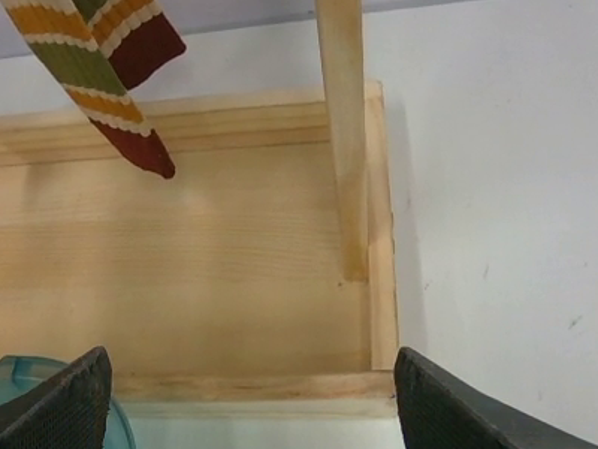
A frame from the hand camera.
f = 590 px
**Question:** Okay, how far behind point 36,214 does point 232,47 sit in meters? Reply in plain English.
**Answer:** Point 232,47 is farther by 0.083 m.

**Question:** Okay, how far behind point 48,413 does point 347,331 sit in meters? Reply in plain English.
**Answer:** Point 347,331 is farther by 0.293 m.

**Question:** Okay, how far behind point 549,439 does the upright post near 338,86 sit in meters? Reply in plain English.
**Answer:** The upright post near 338,86 is farther by 0.165 m.

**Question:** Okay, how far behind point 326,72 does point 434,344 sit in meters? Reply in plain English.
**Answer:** Point 434,344 is farther by 0.139 m.

